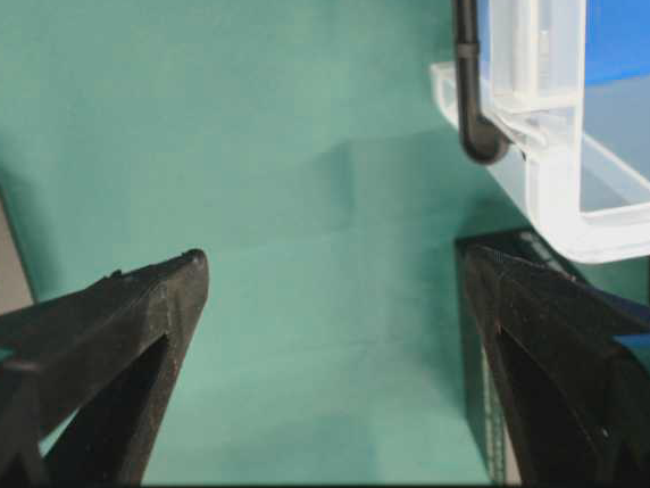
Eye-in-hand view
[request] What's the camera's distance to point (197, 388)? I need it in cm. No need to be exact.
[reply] about 45 cm
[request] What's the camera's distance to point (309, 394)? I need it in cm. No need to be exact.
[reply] about 47 cm
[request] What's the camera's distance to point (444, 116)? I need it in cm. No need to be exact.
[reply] about 39 cm
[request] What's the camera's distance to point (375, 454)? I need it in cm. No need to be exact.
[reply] about 50 cm
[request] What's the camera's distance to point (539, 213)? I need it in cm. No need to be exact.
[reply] about 25 cm
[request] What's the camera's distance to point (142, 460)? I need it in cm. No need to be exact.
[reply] about 13 cm
